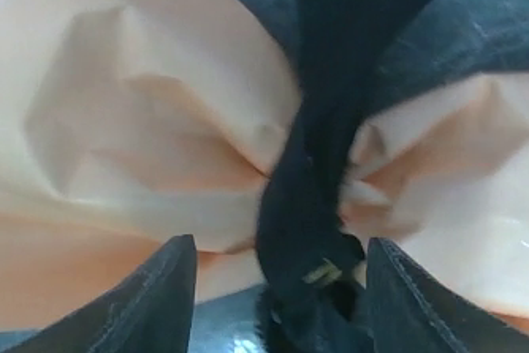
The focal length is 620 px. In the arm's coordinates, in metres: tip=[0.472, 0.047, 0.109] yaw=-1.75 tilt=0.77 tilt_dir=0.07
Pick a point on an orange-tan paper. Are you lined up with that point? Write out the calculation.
Orange-tan paper: at (29, 98)
Spot straight below the gripper: (294, 235)
Error right in the image ≈ -0.056 m
Error up in the image ≈ 0.037 m
Image right, in the arm's axes = (cos(yaw), sin(yaw)) = (cos(-1.75), sin(-1.75)) = (-0.178, -0.984)
Image up, in the arm's axes = (-sin(yaw), cos(yaw)) = (0.984, -0.178)
Move = error right × image right + error up × image up = -0.056 × (-0.178, -0.984) + 0.037 × (0.984, -0.178) = (0.046, 0.049) m
Goal = tip + move = (0.472, 0.047) + (0.046, 0.049) = (0.518, 0.096) m
Length of the move = √(0.046² + 0.049²) = 0.067 m
Lined up (within 0.02 m)? 0.067 ≥ 0.02, so no
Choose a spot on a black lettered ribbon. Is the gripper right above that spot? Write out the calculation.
Black lettered ribbon: at (357, 3)
Spot straight below the gripper: (294, 235)
Error right in the image ≈ 0.012 m
Error up in the image ≈ 0.063 m
Image right, in the arm's axes = (cos(yaw), sin(yaw)) = (cos(-1.75), sin(-1.75)) = (-0.178, -0.984)
Image up, in the arm's axes = (-sin(yaw), cos(yaw)) = (0.984, -0.178)
Move = error right × image right + error up × image up = 0.012 × (-0.178, -0.984) + 0.063 × (0.984, -0.178) = (0.060, -0.023) m
Goal = tip + move = (0.472, 0.047) + (0.060, -0.023) = (0.532, 0.024) m
Length of the move = √(0.060² + (-0.023)²) = 0.064 m
Lined up (within 0.02 m)? 0.064 ≥ 0.02, so no
